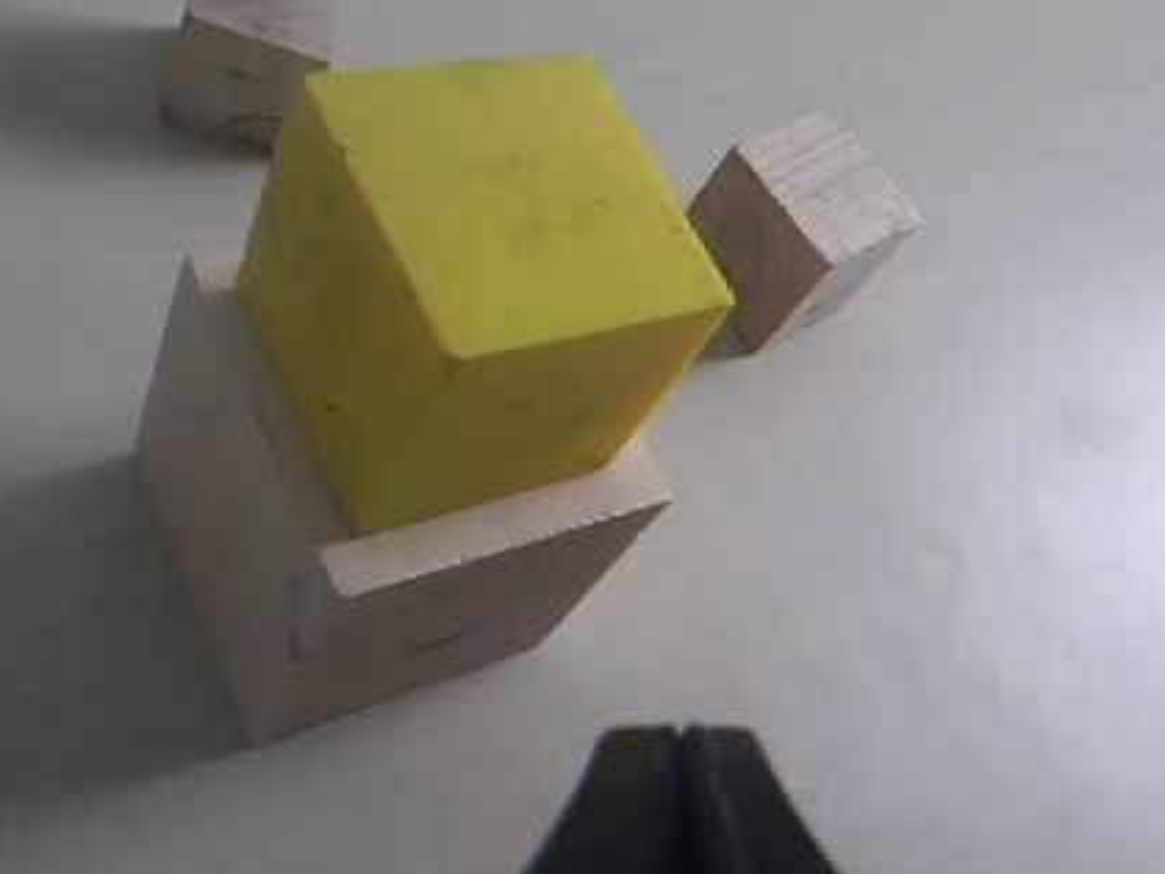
- To move the yellow cube near (481, 284) onto the spot of the smallest pale cube near (797, 215) by the shortest path, which way does it go in the image, left or right?
- Right
- If the gripper were directly over the yellow cube near (481, 284) but should be over the smallest pale cube near (797, 215), which way should it shift to correct the error, left or right?
- Right
- Is it true that the half-hidden pale cube near (328, 622) is anywhere but the right half of the image?
- Yes
- Which fits the blank to make this false, closer to or farther from: 'the yellow cube near (481, 284) is ___ the camera than the smallest pale cube near (797, 215)'?
- Farther from
- Would the yellow cube near (481, 284) need a longer hook than the smallest pale cube near (797, 215) to pull it in to the camera?
- No
